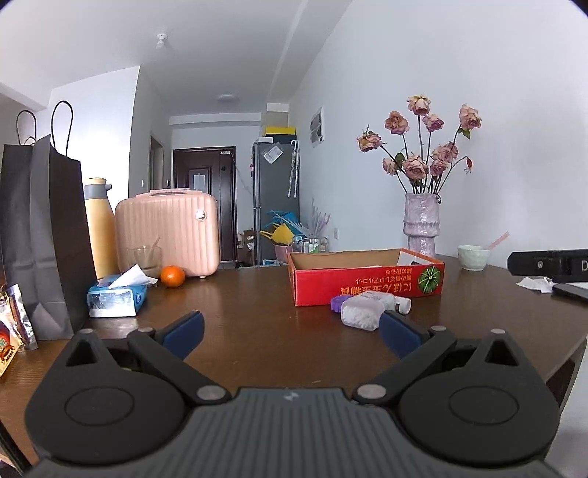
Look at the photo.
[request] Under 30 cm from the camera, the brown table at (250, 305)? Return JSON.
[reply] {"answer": false}
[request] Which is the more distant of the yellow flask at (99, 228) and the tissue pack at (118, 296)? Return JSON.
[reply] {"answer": "yellow flask"}
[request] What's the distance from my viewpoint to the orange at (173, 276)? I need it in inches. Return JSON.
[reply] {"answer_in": 25.2}
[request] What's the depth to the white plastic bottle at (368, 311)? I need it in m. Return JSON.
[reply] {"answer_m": 0.394}
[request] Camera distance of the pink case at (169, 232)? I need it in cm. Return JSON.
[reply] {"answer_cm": 69.9}
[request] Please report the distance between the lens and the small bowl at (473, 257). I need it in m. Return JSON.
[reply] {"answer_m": 0.712}
